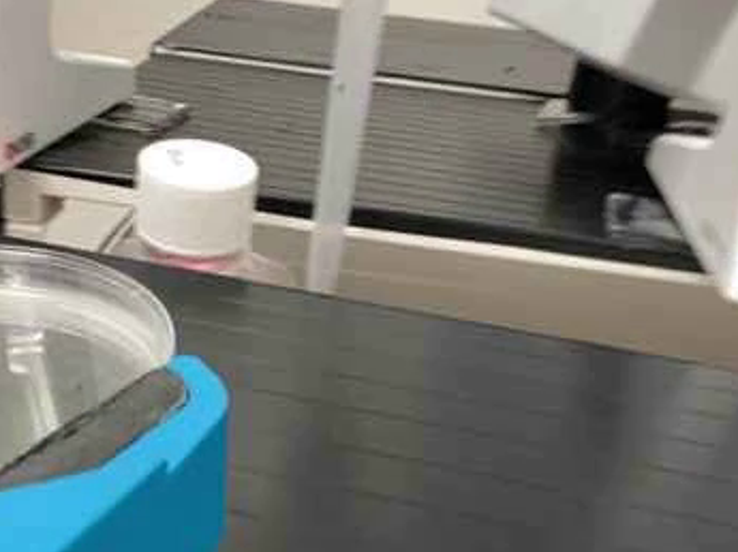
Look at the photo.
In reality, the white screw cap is 3.8 cm wide.
